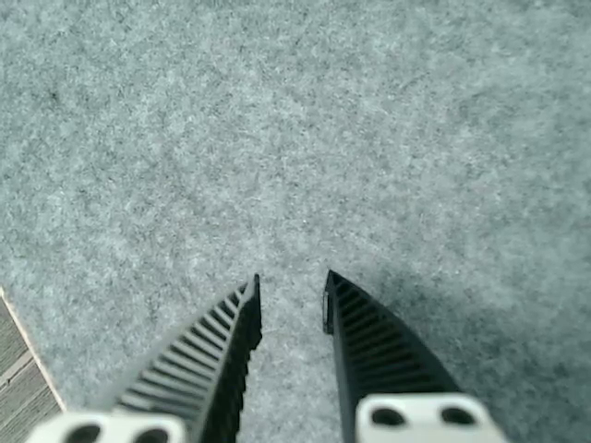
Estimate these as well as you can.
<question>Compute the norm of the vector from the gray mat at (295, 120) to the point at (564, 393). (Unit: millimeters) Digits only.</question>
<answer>130</answer>
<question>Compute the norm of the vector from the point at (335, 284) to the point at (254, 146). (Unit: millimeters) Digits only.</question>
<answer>73</answer>
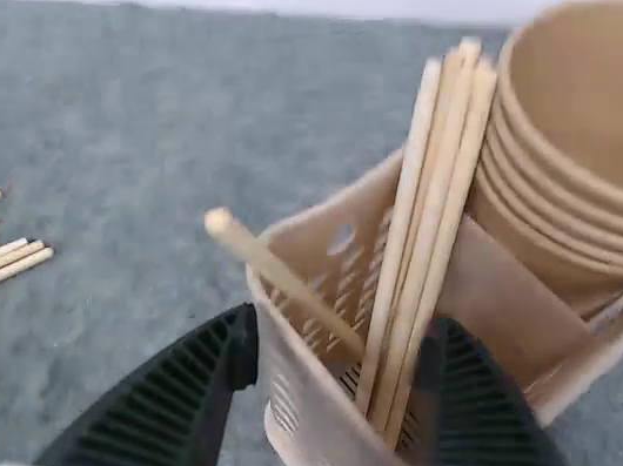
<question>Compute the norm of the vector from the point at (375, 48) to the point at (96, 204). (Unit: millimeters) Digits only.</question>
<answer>238</answer>
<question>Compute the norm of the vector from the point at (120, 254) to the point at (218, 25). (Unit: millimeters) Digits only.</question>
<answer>214</answer>
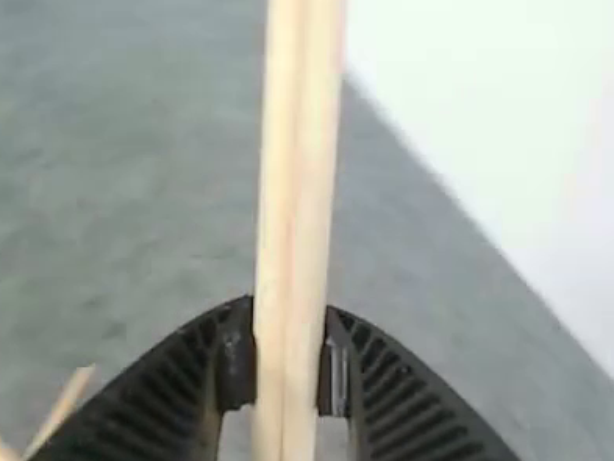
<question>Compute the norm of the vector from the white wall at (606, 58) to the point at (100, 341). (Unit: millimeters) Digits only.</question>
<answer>334</answer>
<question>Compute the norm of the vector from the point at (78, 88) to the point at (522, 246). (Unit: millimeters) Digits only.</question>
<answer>326</answer>
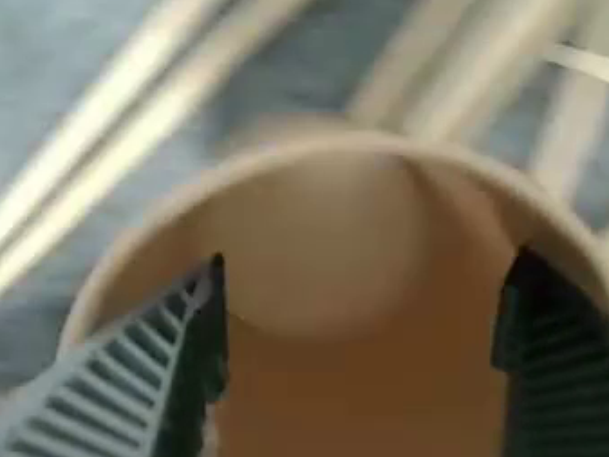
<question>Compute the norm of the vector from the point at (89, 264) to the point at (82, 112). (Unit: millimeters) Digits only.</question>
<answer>40</answer>
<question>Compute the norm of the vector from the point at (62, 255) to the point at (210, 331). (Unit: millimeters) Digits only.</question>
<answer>99</answer>
